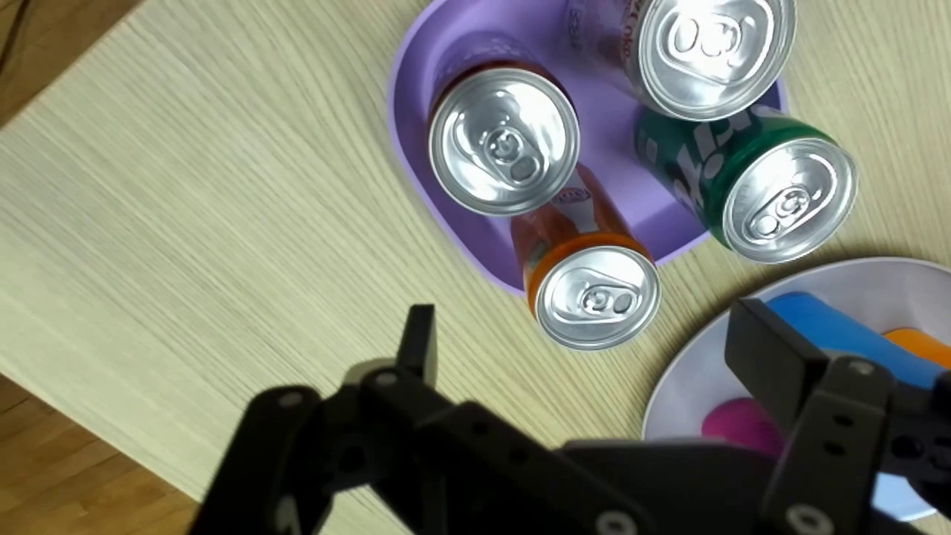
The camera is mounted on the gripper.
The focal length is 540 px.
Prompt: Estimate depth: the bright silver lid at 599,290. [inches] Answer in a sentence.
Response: Looking through the camera, the bright silver lid at 599,290 is about 8.9 inches away.

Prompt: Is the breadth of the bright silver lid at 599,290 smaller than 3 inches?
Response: Yes

